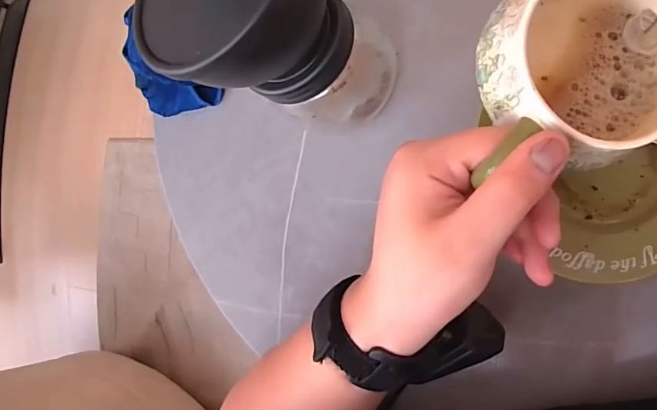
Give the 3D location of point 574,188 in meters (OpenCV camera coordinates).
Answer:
(0.154, -0.011, 0.271)

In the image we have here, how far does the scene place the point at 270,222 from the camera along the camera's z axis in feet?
1.216

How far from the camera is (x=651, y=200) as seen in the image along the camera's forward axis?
24.7cm

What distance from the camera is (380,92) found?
1.108 feet

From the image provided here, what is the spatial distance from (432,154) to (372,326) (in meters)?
0.085

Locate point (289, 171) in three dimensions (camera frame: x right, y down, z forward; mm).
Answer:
(-31, -25, 365)

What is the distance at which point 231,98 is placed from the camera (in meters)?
0.392

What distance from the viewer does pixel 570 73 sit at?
20.3 centimetres

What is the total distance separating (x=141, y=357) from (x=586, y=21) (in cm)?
140.5

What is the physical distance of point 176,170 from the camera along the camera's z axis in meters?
0.418

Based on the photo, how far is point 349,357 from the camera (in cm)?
22.8

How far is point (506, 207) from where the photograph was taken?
0.164 metres

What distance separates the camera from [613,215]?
260 mm

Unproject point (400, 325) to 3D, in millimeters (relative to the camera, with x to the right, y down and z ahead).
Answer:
(30, 54, 210)
